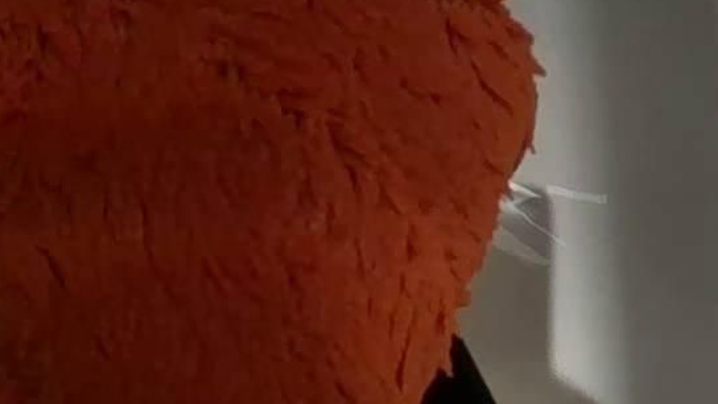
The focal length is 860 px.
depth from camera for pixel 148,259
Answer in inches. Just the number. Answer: 2.7
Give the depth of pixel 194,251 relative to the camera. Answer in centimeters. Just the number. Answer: 6.8
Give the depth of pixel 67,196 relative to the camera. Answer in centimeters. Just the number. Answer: 7.0
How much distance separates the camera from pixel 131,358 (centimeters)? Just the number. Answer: 6.4
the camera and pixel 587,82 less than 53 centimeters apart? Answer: yes
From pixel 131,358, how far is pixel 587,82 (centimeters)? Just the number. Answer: 17.9
